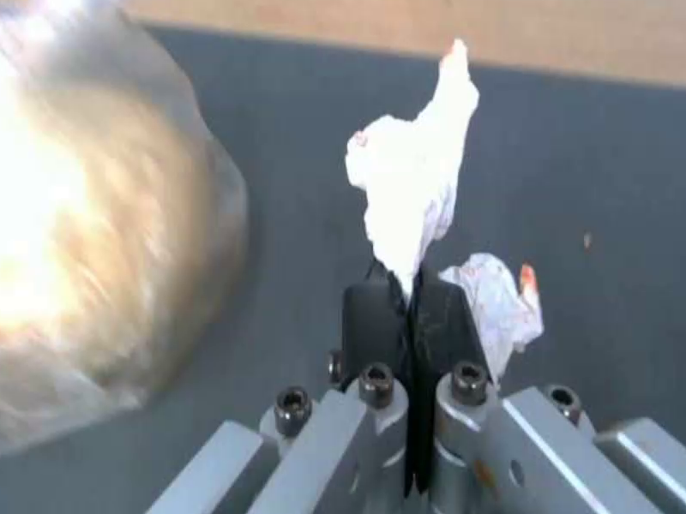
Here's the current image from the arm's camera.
> How far back from the lens is the knotted bag at pixel column 75, row 248? Answer in millimetres.
103 mm
> What's nearer the camera in this picture, pixel column 412, row 261 or the dark grey mat at pixel column 632, row 223?
pixel column 412, row 261
> Is pixel column 562, row 183 less than 400 mm from the camera? Answer yes or no.
yes
